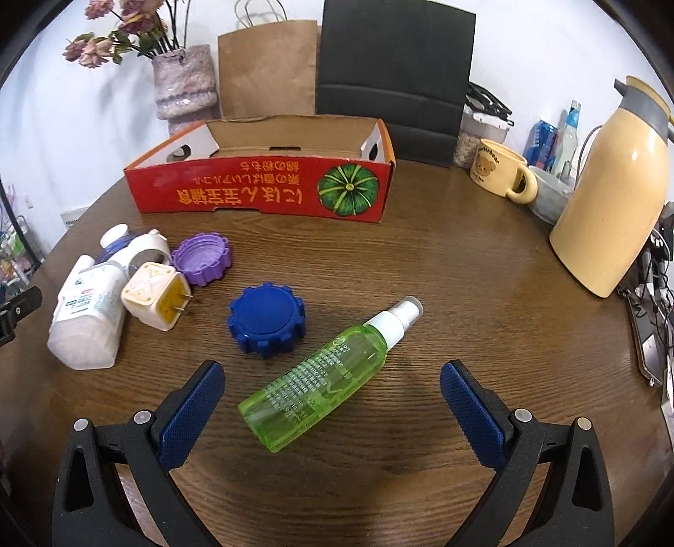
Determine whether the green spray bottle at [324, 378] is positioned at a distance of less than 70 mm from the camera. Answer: Nope
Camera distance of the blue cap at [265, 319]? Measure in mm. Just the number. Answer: 159
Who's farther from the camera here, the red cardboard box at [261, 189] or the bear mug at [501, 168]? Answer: bear mug
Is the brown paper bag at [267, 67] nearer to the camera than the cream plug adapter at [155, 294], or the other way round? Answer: cream plug adapter
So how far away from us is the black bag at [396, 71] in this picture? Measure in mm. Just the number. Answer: 301
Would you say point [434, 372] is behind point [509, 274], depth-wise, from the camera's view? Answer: Nope
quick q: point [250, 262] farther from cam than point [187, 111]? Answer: Nope
